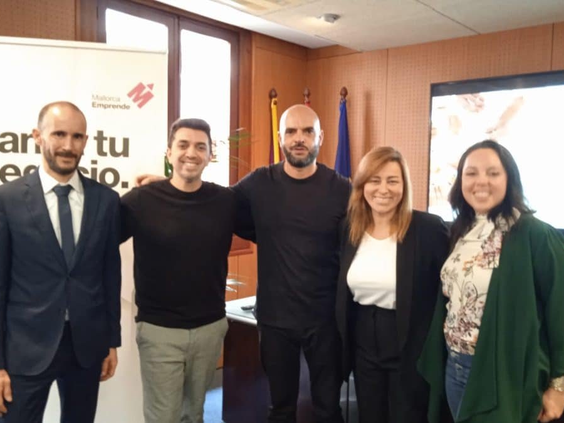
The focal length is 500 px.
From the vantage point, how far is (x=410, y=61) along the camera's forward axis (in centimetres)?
428

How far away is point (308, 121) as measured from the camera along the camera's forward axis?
229 cm

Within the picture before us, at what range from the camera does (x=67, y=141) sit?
1.75m

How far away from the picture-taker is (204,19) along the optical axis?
4115mm

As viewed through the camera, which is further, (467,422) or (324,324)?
(324,324)

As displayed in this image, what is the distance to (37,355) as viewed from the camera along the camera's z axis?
168cm

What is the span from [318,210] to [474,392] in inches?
36.6

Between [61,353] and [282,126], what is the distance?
1317mm

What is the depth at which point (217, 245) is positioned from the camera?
2.08 meters

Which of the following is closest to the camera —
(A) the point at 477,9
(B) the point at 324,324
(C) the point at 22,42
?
(B) the point at 324,324

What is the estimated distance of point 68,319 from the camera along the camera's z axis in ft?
5.70

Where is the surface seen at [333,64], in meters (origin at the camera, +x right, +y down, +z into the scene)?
(0.49, -1.41, 4.81)

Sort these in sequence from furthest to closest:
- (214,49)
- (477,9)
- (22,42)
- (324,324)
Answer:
(214,49) → (477,9) → (22,42) → (324,324)

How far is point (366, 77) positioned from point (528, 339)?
11.3ft

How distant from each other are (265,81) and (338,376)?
10.3ft

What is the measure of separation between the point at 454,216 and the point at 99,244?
4.21 feet

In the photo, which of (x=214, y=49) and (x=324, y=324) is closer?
(x=324, y=324)

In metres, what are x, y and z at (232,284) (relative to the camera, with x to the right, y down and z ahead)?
(-0.41, 0.60, 4.17)

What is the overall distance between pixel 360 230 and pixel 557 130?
219cm

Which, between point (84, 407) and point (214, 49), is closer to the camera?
point (84, 407)

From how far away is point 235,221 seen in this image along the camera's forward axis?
7.40 ft

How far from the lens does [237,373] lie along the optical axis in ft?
9.05

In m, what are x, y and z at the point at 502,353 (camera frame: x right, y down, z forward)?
(0.67, 0.43, 1.52)
